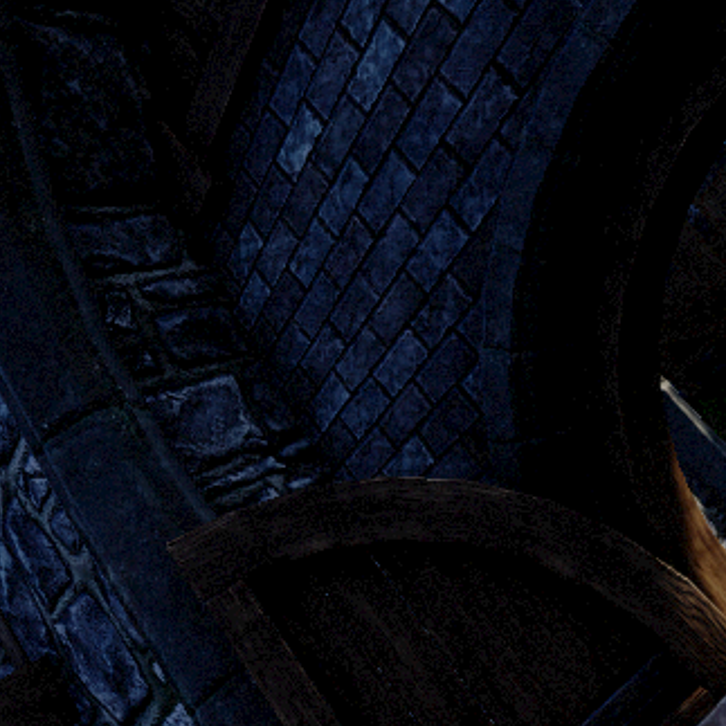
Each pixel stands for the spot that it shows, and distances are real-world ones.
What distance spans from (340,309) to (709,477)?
341 cm

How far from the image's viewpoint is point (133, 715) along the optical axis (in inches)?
144

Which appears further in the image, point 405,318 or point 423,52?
point 405,318

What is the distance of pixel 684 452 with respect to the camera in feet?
17.2

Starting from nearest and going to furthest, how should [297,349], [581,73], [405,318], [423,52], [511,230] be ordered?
[581,73] < [511,230] < [423,52] < [405,318] < [297,349]

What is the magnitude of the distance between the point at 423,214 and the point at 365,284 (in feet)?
1.49

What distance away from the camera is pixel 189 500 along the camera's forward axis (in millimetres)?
2926

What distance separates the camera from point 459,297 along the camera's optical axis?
288 centimetres

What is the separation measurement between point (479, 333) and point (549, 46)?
1047 millimetres

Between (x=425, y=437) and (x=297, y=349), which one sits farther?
(x=297, y=349)

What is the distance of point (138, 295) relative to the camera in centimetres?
356

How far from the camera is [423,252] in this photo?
2.95 meters

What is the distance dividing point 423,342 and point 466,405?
0.33 metres

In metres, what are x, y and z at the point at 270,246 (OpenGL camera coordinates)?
(-0.44, 0.56, -3.57)

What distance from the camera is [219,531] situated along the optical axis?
7.52 ft

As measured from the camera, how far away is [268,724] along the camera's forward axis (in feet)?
8.27

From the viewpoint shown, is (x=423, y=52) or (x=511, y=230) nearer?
(x=511, y=230)

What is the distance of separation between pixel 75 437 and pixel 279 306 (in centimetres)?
117

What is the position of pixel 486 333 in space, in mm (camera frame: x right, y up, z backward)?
(441, 96, -2506)

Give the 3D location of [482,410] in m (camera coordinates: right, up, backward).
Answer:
(0.50, -0.20, -2.93)

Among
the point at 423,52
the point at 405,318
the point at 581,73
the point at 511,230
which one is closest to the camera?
the point at 581,73

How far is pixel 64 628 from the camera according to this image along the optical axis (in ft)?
13.1

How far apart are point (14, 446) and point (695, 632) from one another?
3290mm
